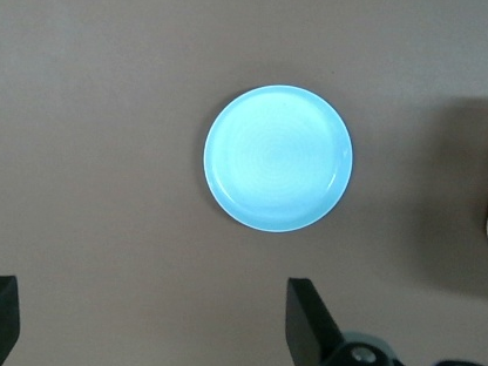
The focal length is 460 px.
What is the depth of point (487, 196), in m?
0.583
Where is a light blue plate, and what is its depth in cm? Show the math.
Position in the image: (277, 155)
Opposite edges: (204, 158), (351, 158)
Apparent size = 351 - 204 = 147 px
Real size ≈ 18.5 cm
Depth = focal length · real size / apparent size = 460 · 18.5 / 147 = 57.9 cm
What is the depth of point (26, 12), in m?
0.588
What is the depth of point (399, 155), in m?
0.584
